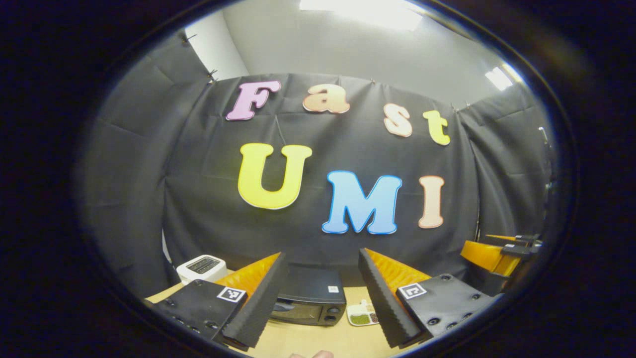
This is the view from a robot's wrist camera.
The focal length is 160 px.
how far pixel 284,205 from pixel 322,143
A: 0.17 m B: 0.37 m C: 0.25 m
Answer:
B
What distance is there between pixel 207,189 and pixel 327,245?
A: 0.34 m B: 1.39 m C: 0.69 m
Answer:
C
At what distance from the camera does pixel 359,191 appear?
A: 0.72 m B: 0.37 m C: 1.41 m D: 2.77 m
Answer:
A
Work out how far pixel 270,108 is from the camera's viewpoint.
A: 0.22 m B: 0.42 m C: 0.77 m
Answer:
C
